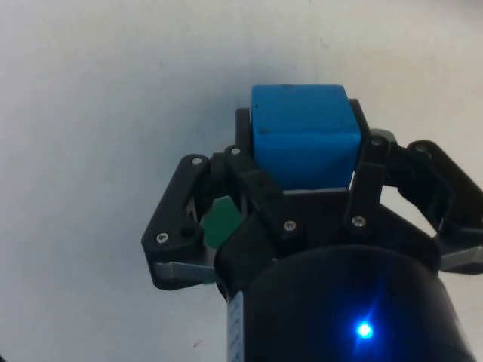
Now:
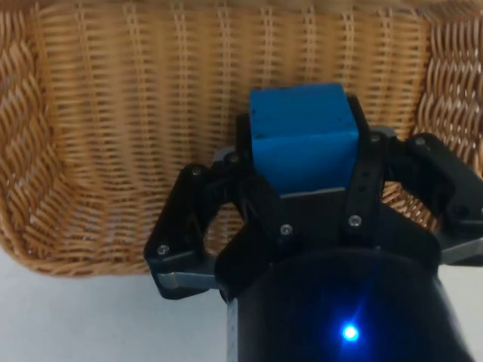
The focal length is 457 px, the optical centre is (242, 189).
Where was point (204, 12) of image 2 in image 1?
out of view
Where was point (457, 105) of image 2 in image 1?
out of view
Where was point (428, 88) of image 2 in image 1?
out of view
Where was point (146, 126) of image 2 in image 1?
out of view
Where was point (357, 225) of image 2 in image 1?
moved
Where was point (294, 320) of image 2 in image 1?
on the gripper
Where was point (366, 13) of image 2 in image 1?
out of view
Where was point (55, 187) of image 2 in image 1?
out of view
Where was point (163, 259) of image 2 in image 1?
moved
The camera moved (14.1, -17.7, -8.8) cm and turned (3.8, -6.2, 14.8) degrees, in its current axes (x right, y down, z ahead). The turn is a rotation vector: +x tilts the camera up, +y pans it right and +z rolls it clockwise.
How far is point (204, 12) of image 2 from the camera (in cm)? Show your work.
Match in image 1: out of view, so can't triangulate
Depth ≈ 26.2 cm
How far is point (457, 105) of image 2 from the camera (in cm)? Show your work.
Match in image 1: out of view, so can't triangulate
Depth ≈ 28.0 cm
